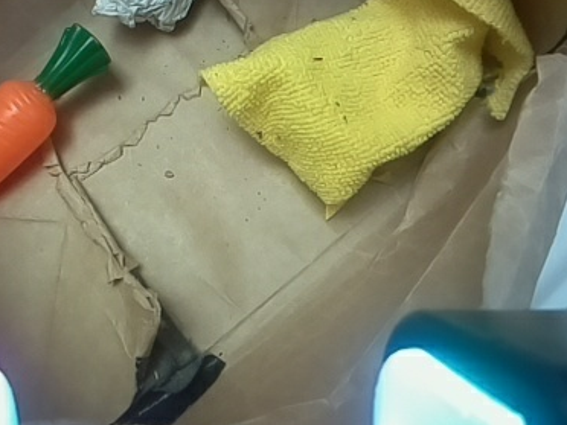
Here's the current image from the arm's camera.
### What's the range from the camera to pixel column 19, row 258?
Around 20.1 centimeters.

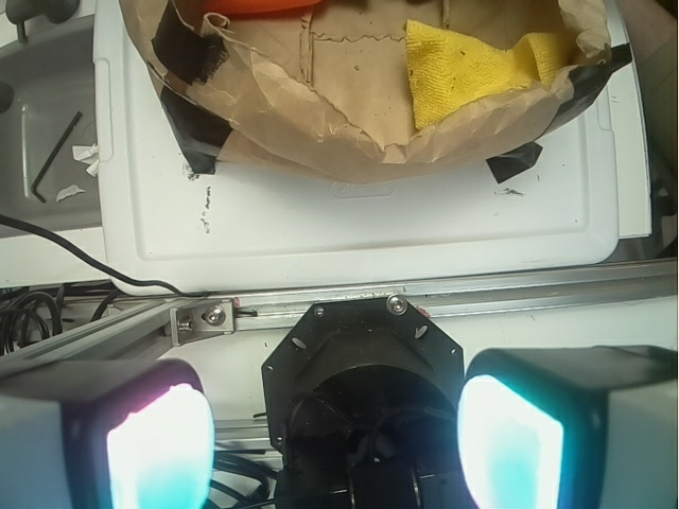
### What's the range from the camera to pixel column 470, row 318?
Around 25.6 centimeters.

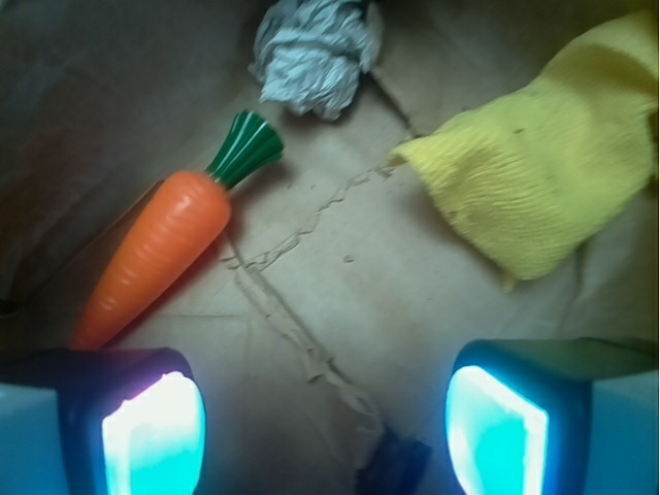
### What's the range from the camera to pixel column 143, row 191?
Around 16.2 centimeters.

